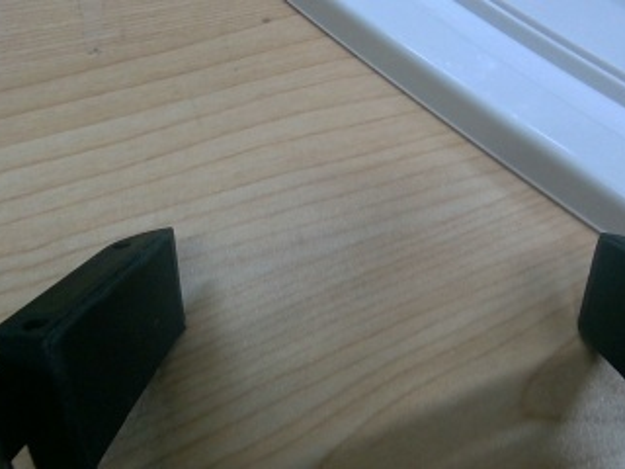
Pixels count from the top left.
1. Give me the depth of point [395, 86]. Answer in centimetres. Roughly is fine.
13
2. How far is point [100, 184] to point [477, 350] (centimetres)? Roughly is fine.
11
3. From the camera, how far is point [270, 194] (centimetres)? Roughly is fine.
11
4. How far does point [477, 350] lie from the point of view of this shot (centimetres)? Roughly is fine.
9
